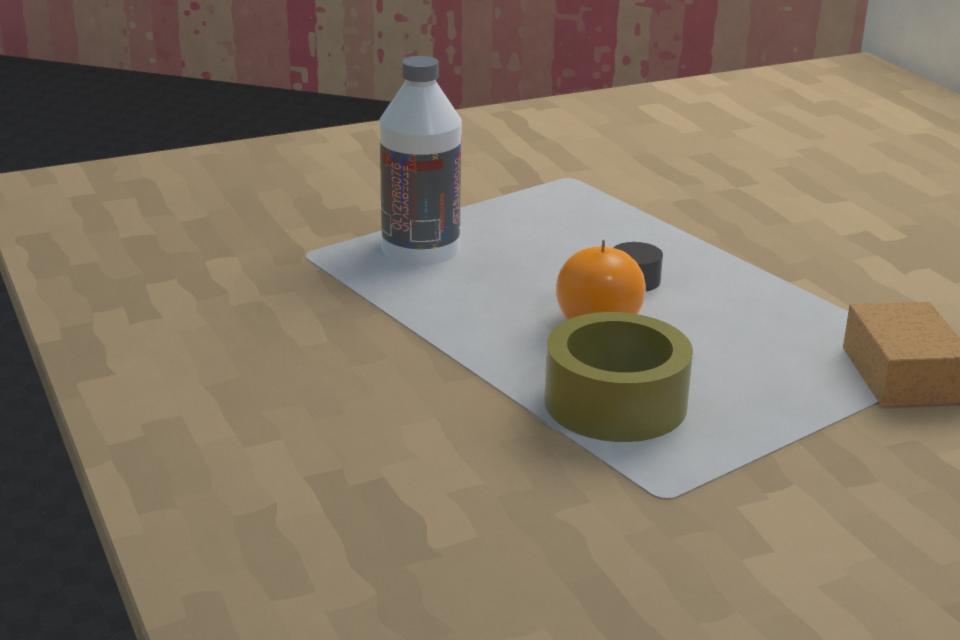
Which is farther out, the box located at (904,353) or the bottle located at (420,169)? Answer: The bottle
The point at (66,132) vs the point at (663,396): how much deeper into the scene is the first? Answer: 307.8cm
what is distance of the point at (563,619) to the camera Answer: 84.4cm
